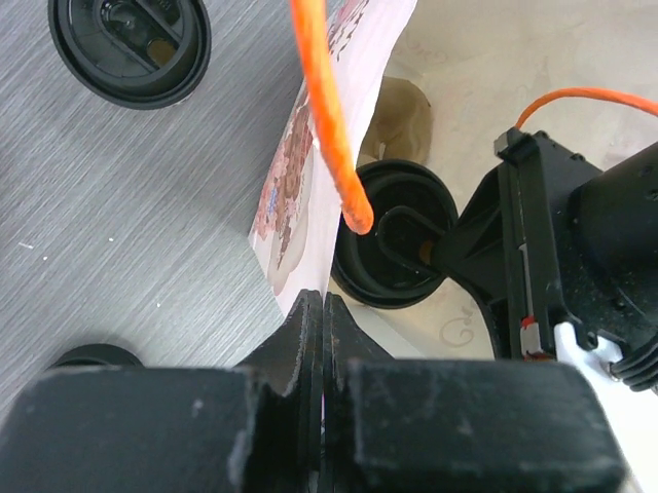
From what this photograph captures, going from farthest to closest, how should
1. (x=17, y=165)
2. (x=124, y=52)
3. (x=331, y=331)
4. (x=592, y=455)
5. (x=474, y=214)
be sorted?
1. (x=17, y=165)
2. (x=124, y=52)
3. (x=474, y=214)
4. (x=331, y=331)
5. (x=592, y=455)

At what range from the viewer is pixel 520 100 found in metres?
0.42

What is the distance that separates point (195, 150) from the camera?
361 millimetres

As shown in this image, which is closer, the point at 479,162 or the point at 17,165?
the point at 17,165

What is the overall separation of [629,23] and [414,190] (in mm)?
403

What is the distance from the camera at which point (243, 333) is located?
405mm

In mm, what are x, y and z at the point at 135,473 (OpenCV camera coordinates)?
(-14, 16, 29)

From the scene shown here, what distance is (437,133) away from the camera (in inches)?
16.14

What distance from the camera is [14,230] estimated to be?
0.34 meters

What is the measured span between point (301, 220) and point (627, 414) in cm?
12.8

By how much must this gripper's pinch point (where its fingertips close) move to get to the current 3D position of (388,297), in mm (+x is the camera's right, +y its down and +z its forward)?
(37, 10, 87)

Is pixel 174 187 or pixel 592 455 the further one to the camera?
pixel 174 187

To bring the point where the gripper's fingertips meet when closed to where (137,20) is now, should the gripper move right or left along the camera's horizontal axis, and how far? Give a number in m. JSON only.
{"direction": "left", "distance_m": 0.107}

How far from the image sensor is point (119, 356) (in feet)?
1.20

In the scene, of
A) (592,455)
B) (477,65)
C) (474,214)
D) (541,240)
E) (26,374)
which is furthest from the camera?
(477,65)

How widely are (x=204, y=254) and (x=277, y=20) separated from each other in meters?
0.22

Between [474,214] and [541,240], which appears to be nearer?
[541,240]

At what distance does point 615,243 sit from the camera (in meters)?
0.12

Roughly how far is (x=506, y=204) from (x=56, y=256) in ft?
1.20

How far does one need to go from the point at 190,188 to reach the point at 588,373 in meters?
0.33

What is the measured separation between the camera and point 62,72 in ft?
1.06

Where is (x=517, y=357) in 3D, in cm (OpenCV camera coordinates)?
(6.0, 3.5, 12.8)

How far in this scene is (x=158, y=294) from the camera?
0.38 metres

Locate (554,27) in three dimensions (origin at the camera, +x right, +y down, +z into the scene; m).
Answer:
(0.236, -0.233, 0.420)

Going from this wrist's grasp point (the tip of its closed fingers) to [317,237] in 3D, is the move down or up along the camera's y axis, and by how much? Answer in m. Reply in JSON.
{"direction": "up", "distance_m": 0.022}

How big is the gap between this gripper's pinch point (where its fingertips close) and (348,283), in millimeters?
88

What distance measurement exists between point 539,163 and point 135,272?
34.3 centimetres
